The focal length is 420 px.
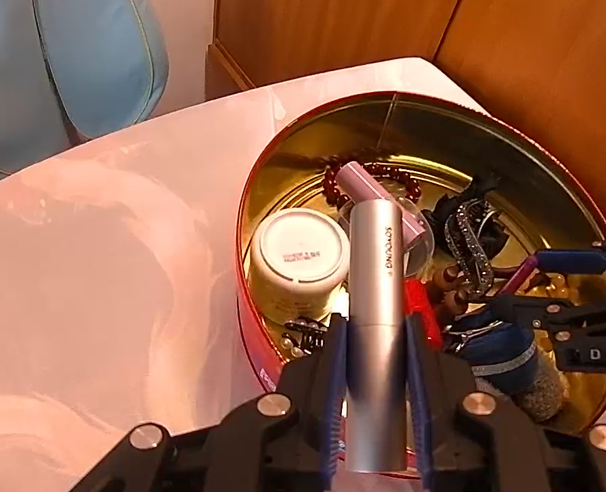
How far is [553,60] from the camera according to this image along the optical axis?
0.368 m

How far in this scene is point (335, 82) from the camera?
427 millimetres

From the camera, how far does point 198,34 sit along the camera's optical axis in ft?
3.500

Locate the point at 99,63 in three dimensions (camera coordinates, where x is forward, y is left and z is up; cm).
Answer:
(60.7, 36.5, 30.1)

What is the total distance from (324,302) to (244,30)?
0.896 m

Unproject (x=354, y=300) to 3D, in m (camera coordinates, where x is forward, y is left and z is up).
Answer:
(0.121, -0.015, -0.016)

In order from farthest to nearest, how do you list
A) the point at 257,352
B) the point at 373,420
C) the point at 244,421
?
1. the point at 257,352
2. the point at 373,420
3. the point at 244,421

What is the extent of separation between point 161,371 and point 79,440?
0.246 ft

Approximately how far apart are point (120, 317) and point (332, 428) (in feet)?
0.741

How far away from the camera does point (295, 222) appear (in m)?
0.245

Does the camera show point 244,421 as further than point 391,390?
No

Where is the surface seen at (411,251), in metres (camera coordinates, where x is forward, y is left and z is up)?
(0.283, -0.075, -0.004)

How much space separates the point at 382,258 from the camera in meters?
0.124

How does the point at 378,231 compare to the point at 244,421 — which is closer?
the point at 244,421

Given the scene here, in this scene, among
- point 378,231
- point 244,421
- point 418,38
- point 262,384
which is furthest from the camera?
point 418,38

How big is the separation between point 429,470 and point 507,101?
19.58 inches

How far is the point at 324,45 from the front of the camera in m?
0.679

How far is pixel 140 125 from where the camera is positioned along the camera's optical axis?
357mm

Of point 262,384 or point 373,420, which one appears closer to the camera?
point 373,420

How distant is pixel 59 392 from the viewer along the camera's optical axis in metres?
0.226

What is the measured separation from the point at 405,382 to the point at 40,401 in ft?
0.790

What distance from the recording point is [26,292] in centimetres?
25.8

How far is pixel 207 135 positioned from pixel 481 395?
337 millimetres
